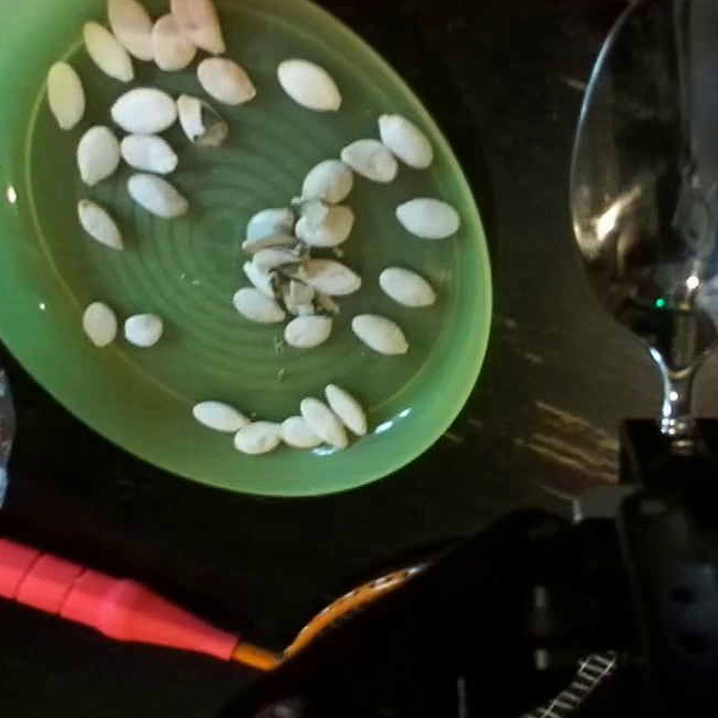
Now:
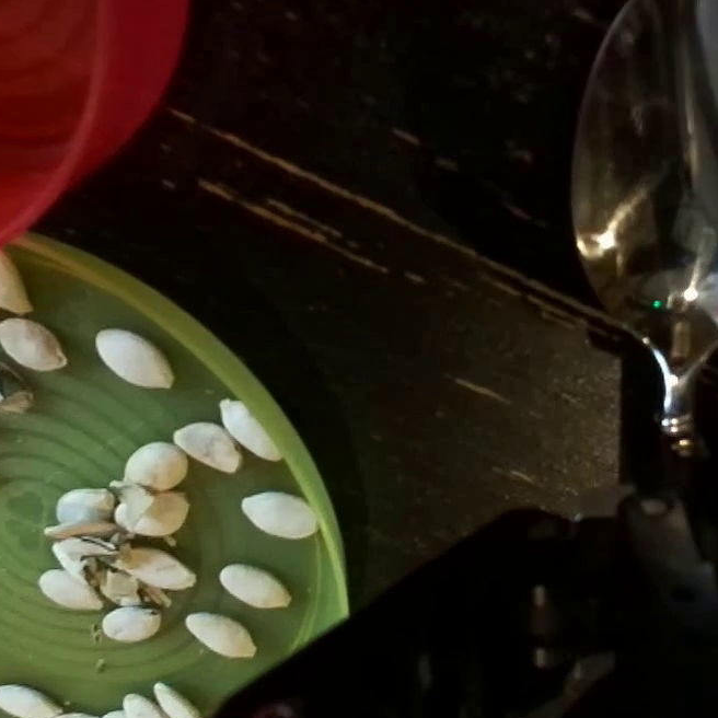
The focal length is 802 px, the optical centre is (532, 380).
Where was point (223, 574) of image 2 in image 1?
[382, 277]
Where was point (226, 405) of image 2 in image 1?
[383, 120]
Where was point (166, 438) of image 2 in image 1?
[335, 156]
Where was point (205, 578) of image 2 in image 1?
[367, 281]
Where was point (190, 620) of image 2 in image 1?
[356, 322]
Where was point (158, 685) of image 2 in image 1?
[329, 387]
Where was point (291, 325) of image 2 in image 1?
[433, 45]
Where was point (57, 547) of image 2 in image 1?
[249, 265]
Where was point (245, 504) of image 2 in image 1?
[399, 210]
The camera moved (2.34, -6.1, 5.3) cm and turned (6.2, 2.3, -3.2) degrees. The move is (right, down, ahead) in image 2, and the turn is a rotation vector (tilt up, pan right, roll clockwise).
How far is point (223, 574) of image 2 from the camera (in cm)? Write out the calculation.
Same point in image 1: (382, 277)
Lens distortion: small
Without the rotation = (382, 277) rotated by (-6.2, -2.3, 3.2) degrees = (353, 355)
Parallax in y = 355 - 574 = -219 px
Pixels from centre = 355 - 380 = -25 px
Depth = (focal length · move down - pixels from centre · move ahead) / parallax = (802 · (-6.1) - (-25) · 5.3) / (-219) = (-4892.2 - (-132.5)) / (-219) = -4759.7 / (-219) = 21.7 cm
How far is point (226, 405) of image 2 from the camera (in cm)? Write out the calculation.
Same point in image 1: (383, 120)
Lens distortion: small
Without the rotation = (383, 120) rotated by (-6.2, -2.3, 3.2) degrees = (366, 203)
Parallax in y = 203 - 405 = -202 px
Pixels from centre = 203 - 380 = -177 px
Depth = (focal length · move down - pixels from centre · move ahead) / parallax = (802 · (-6.1) - (-177) · 5.3) / (-202) = (-4892.2 - (-938.1)) / (-202) = -3954.1 / (-202) = 19.6 cm
